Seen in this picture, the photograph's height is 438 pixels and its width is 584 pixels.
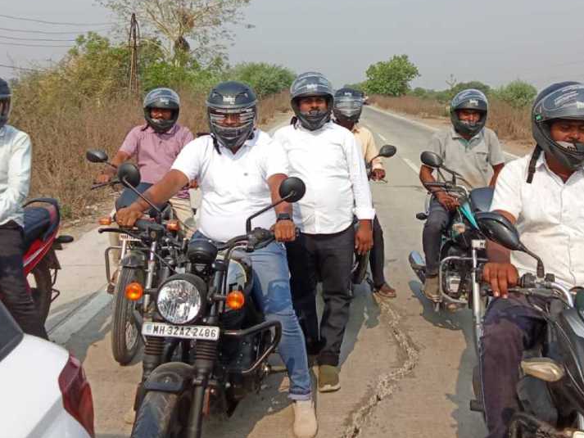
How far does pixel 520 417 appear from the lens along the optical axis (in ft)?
8.29

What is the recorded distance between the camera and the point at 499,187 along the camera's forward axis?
328 cm

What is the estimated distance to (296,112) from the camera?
4.52m

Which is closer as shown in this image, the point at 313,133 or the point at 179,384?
the point at 179,384

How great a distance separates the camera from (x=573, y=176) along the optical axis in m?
3.17

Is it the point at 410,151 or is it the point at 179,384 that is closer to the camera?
the point at 179,384

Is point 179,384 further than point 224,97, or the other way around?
point 224,97

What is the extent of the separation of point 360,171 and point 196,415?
229 cm

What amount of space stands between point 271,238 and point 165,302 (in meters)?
0.67

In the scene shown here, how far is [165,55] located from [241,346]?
29.6 metres

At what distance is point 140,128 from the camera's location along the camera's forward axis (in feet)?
20.6

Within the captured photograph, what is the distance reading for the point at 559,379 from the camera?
7.39ft

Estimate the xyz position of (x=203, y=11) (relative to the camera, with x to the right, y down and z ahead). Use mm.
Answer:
(-4524, -10671, 33226)

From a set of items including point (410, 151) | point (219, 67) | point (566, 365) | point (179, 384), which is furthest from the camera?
point (219, 67)

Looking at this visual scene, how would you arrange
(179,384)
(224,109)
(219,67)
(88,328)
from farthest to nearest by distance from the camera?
(219,67) > (88,328) > (224,109) > (179,384)

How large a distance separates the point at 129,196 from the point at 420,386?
102 inches

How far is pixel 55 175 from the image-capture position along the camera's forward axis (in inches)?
433

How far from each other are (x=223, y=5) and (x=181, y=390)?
33.2m

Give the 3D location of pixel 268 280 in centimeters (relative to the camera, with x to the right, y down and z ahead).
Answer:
(-13, 35, 367)

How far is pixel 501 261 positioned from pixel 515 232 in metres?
0.55

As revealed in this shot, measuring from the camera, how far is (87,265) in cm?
727

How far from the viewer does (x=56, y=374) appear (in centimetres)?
173

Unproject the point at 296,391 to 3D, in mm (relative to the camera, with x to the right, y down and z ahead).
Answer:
(30, 1012, 3715)
